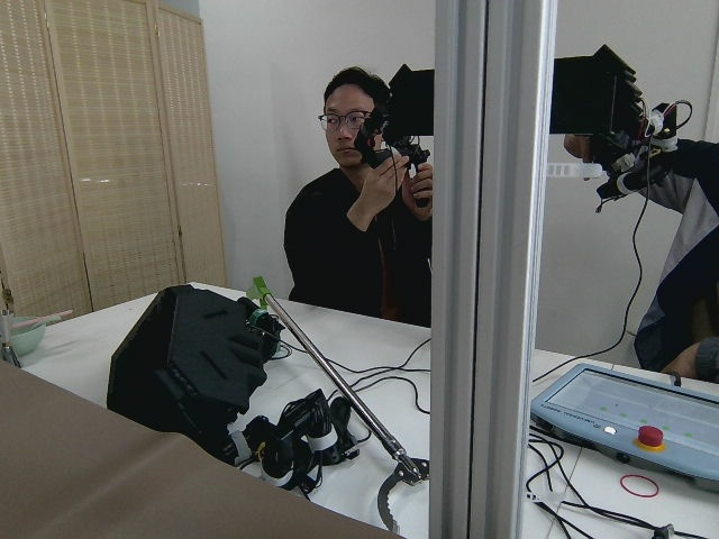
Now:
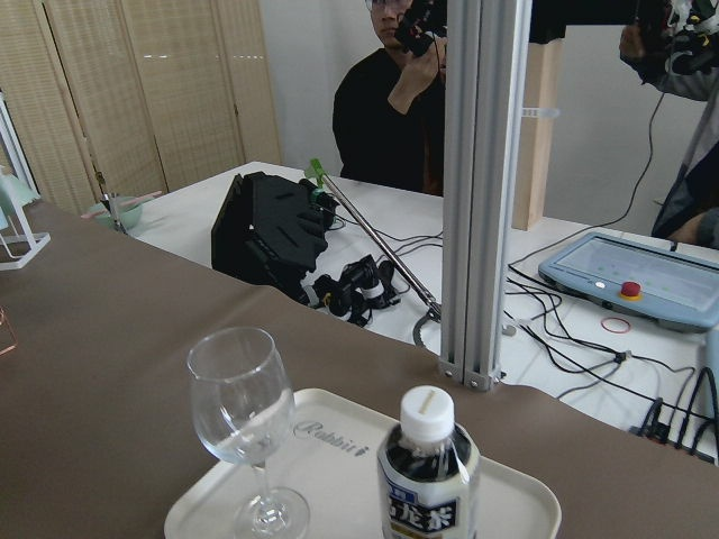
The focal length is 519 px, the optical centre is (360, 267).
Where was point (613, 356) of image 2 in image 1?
[651, 533]
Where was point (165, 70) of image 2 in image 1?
[104, 185]
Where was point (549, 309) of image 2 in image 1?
[551, 463]
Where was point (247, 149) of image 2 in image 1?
[189, 272]
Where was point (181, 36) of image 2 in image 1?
[126, 153]
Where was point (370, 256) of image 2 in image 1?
[319, 392]
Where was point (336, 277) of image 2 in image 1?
[275, 421]
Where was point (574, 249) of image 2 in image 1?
[566, 384]
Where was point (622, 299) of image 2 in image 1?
[642, 449]
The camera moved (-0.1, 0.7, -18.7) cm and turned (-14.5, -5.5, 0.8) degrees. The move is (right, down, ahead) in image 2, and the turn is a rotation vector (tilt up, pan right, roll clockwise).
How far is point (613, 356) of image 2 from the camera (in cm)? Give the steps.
In image 1: (651, 533)
Lens distortion: small
Corrected for the turn = (651, 533) rotated by (14.5, 5.5, -0.8) degrees = (692, 389)
Disparity in x = 692 - 613 = 79 px
Pixels from centre = 692 - 360 = 332 px
Depth = (focal length * move right - pixels from centre * move ahead) / disparity = (519 * (-0.1) - 332 * (-18.7)) / 79 = (-51.9 - (-6208.4)) / 79 = 6156.5 / 79 = 77.9 cm
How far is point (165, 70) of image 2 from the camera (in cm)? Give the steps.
In image 1: (104, 185)
Lens distortion: small
Corrected for the turn = (104, 185) rotated by (14.5, 5.5, -0.8) degrees = (145, 52)
Disparity in x = 145 - 165 = -20 px
Pixels from centre = 145 - 360 = -215 px
Depth = (focal length * move right - pixels from centre * move ahead) / disparity = (519 * (-0.1) - (-215) * (-18.7)) / (-20) = (-51.9 - 4020.5) / (-20) = -4072.4 / (-20) = 203.6 cm
